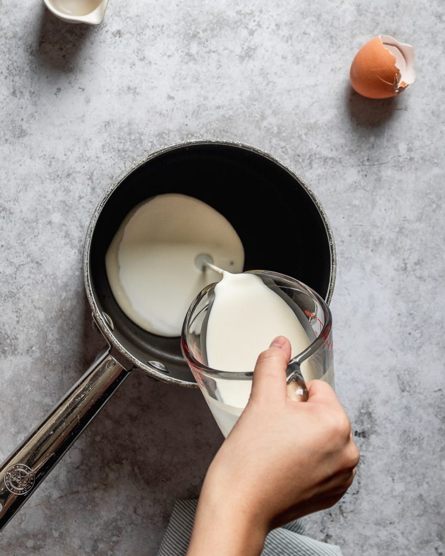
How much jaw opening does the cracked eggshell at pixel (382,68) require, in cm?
4.4 cm
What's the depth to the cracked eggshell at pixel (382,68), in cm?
58.6 cm
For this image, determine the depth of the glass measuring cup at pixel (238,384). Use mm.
464 mm
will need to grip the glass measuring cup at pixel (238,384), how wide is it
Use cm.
8.8 cm
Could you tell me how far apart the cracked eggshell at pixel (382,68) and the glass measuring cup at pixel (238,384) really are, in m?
0.268 m
